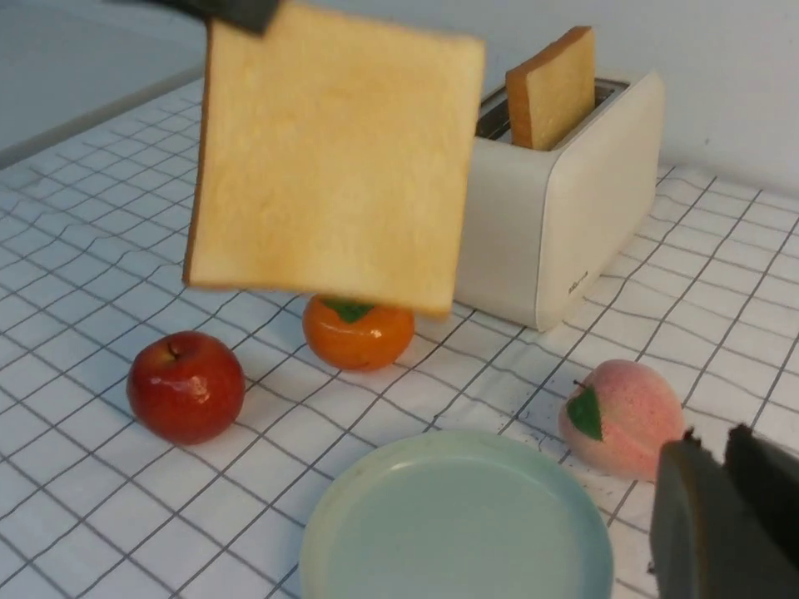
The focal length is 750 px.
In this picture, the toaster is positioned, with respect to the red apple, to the right.
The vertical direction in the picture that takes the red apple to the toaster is up.
